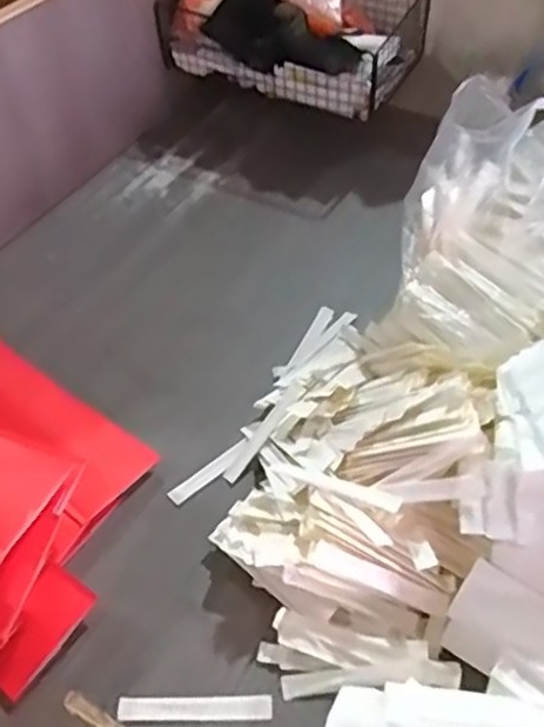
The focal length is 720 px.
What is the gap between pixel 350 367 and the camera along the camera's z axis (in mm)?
587

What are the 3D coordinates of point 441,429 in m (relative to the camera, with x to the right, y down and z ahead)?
(0.105, 0.041, 0.456)

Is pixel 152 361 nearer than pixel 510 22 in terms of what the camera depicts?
Yes

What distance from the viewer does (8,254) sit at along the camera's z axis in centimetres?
71.3

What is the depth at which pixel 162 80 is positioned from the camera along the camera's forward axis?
2.738ft

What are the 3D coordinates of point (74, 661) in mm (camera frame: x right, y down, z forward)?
(-125, 188, 457)

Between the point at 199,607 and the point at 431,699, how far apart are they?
0.505 feet

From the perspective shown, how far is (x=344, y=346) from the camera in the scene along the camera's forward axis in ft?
2.01

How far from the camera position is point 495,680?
43.5cm

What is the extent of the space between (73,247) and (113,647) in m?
0.40

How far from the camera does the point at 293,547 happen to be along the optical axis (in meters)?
0.46

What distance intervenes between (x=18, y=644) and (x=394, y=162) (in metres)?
0.58

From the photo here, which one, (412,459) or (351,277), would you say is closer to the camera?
(412,459)

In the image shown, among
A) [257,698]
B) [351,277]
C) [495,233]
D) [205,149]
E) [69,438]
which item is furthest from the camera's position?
[205,149]

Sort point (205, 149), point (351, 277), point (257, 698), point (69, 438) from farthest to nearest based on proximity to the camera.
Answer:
point (205, 149)
point (351, 277)
point (69, 438)
point (257, 698)

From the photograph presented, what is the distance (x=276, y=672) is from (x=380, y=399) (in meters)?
0.19

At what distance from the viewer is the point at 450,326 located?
21.08 inches

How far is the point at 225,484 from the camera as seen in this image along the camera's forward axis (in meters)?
0.54

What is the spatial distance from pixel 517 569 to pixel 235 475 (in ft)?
0.68

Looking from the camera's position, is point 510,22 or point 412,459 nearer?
point 412,459

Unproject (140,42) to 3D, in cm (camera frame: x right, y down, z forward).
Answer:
(-14.2, -34.6, 76.3)

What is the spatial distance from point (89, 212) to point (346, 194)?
0.907ft

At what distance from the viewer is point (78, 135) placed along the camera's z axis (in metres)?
0.74
